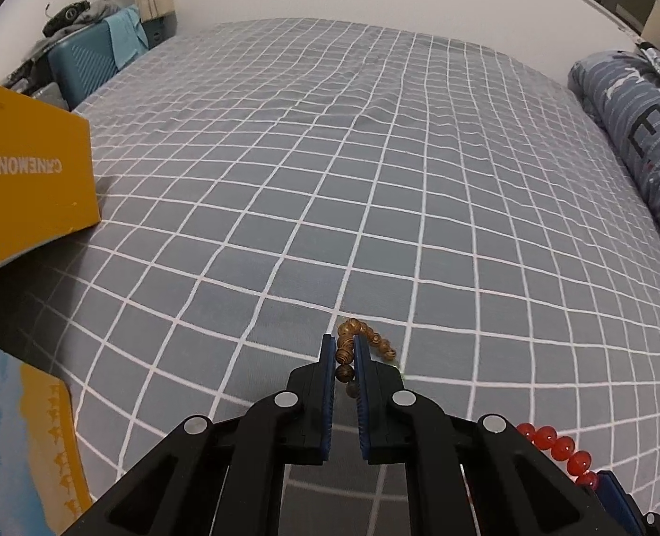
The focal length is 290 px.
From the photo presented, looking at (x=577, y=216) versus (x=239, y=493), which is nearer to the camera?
(x=239, y=493)

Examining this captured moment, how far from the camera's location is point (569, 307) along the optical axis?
0.19 meters

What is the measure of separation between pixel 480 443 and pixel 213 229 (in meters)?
0.23

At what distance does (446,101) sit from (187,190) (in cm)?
45.3

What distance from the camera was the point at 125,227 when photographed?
226 mm

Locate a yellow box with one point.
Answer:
(18, 178)

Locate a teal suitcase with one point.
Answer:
(80, 64)

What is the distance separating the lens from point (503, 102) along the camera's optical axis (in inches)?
18.41

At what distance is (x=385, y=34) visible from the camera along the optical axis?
613mm

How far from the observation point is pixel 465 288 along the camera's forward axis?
0.666 feet

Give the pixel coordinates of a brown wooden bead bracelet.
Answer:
[346, 343]

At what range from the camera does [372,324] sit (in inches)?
7.17

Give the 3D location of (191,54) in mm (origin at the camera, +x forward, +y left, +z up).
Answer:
(577, 391, 595)

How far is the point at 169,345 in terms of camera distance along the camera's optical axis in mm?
163

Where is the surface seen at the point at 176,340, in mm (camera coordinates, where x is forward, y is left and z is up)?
(166, 100, -46)

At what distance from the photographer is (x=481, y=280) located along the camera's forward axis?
0.683 feet

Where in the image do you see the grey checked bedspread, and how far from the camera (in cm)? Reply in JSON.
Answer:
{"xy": [345, 178], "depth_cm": 27.7}

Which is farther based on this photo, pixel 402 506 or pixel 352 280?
pixel 352 280

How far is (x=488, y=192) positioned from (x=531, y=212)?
0.06 m

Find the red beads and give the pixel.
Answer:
[557,446]

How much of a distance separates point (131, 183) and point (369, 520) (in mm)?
376

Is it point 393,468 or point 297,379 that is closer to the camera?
point 297,379
